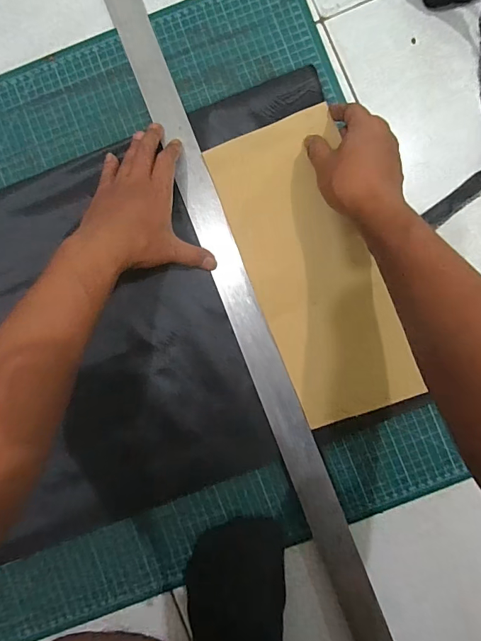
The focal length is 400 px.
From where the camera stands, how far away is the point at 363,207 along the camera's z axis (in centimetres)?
31.2

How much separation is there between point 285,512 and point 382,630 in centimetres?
14.9

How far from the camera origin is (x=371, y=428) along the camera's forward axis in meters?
0.468

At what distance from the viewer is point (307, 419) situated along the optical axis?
1.482ft

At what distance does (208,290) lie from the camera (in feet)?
1.430

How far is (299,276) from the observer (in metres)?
0.419

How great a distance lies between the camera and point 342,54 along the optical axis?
41.0 cm

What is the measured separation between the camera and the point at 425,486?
1.554 feet

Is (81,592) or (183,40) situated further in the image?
(81,592)

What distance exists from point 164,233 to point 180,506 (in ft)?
0.995

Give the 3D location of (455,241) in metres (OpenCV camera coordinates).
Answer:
(0.233, -0.089, 0.437)

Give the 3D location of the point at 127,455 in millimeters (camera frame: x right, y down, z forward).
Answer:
(-123, 141, 455)

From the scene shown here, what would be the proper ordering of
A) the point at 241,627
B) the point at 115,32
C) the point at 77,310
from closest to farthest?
the point at 77,310 < the point at 115,32 < the point at 241,627

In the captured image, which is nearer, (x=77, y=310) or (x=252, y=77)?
(x=77, y=310)

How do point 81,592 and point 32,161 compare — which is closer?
point 32,161

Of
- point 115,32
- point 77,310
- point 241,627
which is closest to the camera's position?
point 77,310

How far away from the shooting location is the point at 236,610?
1.566ft

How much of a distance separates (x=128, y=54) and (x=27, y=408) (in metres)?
0.378

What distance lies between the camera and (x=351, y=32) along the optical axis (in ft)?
1.338

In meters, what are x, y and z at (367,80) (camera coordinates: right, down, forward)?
(0.141, -0.267, 0.414)

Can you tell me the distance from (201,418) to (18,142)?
37.2cm

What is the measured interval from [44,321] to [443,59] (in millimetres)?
479

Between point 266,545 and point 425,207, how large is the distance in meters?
0.403
